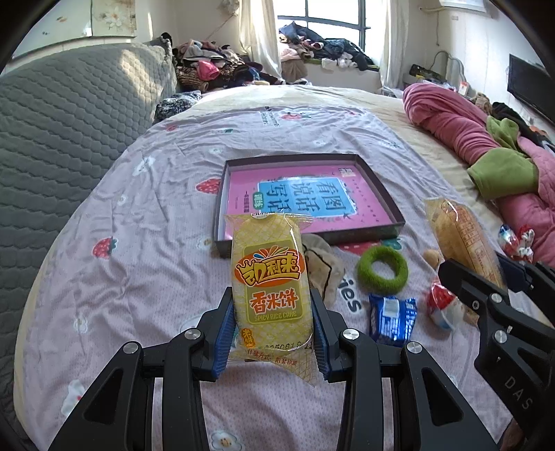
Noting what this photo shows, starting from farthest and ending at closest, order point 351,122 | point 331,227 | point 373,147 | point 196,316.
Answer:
point 351,122
point 373,147
point 331,227
point 196,316

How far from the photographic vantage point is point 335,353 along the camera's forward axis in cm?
7.1

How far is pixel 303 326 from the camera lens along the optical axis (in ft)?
0.31

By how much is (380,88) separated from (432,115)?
2.23 meters

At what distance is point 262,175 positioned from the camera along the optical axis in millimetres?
442

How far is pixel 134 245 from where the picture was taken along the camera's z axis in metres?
0.31

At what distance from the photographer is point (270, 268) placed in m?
0.11

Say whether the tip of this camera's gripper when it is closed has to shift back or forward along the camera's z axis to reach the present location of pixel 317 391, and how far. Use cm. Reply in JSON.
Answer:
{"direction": "forward", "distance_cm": 4.6}

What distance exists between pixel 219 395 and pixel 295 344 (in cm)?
15.9

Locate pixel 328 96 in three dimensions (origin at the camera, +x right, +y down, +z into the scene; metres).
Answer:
(0.317, -0.828, 1.031)

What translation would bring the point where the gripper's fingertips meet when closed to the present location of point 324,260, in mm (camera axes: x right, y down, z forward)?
(58, -9, 109)

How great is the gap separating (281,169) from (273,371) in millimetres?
389

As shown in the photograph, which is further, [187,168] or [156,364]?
[187,168]

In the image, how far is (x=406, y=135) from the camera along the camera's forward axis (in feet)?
2.11

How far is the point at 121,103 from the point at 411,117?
1.32 meters

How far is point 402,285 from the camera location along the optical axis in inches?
9.52

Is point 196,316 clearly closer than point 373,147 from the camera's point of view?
Yes

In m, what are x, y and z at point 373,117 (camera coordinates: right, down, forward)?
(0.409, -0.495, 0.715)

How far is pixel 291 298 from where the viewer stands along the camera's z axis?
10.0cm

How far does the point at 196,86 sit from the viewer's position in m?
1.27

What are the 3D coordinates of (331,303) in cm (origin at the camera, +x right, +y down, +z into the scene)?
(6.1, 7.1, 21.7)

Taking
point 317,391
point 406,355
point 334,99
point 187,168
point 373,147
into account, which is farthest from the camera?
point 334,99

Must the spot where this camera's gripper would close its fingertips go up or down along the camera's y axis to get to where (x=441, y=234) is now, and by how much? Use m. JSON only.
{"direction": "up", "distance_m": 0.037}

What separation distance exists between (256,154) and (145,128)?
2.565 ft

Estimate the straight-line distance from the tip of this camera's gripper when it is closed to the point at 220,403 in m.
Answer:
0.15

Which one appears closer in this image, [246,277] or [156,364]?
[156,364]

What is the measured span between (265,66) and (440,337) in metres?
2.55
